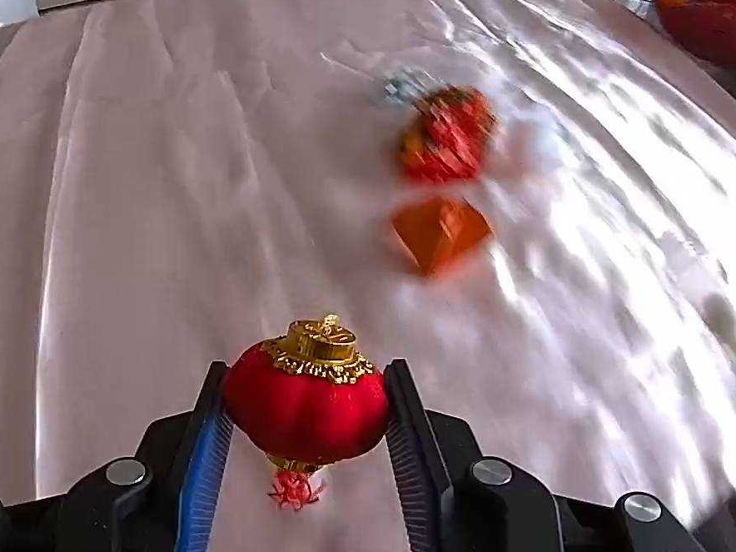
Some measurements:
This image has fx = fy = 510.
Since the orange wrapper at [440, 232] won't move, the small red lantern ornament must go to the right in the image to meet it.
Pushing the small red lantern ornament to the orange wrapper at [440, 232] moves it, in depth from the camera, farther
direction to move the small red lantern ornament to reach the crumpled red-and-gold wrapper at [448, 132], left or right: right
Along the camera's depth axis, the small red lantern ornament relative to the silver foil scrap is closer.
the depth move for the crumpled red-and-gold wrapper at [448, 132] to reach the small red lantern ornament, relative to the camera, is closer
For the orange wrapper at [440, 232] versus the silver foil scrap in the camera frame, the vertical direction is down.
